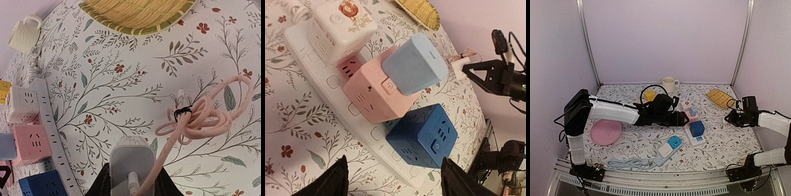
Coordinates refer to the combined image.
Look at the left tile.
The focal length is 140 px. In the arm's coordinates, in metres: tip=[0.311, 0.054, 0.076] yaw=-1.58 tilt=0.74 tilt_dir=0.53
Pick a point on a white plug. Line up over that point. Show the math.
White plug: at (131, 162)
Where the gripper would land: (133, 168)
Gap right in the image ≈ 0.009 m
Gap up in the image ≈ 0.010 m
Image right, in the arm's axes = (cos(yaw), sin(yaw)) = (cos(-1.58), sin(-1.58)) = (-0.009, -1.000)
Image up, in the arm's axes = (-sin(yaw), cos(yaw)) = (1.000, -0.009)
Move = gap right * image right + gap up * image up = 0.009 * (-0.009, -1.000) + 0.010 * (1.000, -0.009) = (0.010, -0.009) m
New position = tip + move = (0.311, 0.054) + (0.010, -0.009) = (0.321, 0.045) m
Distance to move = sqrt(0.010^2 + (-0.009)^2) = 0.013 m
Lined up to begin with (within 0.02 m)? 0.013 < 0.02, so yes
